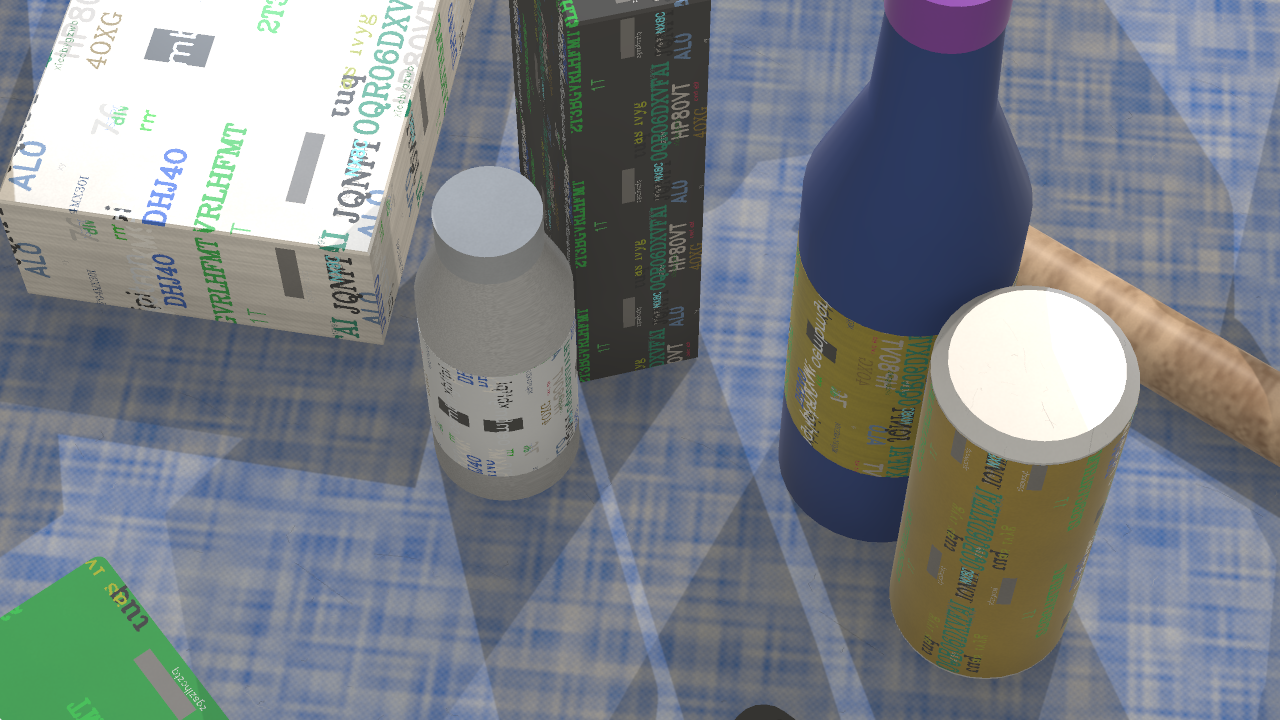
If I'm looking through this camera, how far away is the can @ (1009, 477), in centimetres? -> 64.5
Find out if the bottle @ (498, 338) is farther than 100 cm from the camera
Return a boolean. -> false
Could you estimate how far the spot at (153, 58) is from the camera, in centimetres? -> 80.4
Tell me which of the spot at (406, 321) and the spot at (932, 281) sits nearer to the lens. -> spot at (932, 281)
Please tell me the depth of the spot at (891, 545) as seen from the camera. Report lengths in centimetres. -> 77.1
